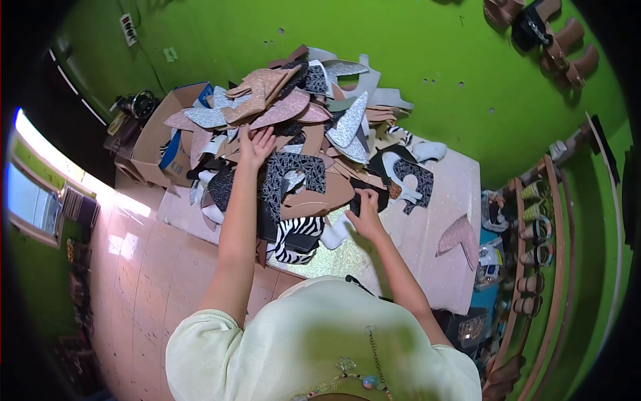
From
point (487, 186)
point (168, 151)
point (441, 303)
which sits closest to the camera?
point (168, 151)

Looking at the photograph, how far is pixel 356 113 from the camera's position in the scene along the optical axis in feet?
1.807

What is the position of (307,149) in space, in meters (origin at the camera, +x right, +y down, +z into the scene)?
(-0.049, -0.132, 0.551)

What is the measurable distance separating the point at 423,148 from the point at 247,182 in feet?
1.975

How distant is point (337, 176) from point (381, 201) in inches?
6.10

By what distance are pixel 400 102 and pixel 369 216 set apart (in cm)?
39.3

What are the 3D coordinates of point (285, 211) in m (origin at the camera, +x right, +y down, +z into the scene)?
(-0.105, 0.035, 0.530)

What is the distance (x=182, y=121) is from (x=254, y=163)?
34.5cm

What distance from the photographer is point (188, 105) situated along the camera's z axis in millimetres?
728

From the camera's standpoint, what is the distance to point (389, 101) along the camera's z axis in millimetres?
589

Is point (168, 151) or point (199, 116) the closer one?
point (168, 151)

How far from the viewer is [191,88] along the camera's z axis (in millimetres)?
674

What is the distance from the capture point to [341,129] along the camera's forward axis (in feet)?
1.856

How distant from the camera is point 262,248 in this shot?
1.813ft

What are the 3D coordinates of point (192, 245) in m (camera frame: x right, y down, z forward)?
(-0.991, 0.352, 1.274)

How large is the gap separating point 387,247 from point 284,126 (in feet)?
1.357

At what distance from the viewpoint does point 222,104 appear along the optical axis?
574 mm

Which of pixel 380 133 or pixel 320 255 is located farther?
pixel 380 133

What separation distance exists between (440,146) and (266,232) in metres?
0.655

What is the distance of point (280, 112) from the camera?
1.674ft

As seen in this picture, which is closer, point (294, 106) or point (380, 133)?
point (294, 106)

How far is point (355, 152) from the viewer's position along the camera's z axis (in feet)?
1.794

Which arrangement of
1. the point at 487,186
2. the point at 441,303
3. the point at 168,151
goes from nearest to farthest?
1. the point at 168,151
2. the point at 441,303
3. the point at 487,186
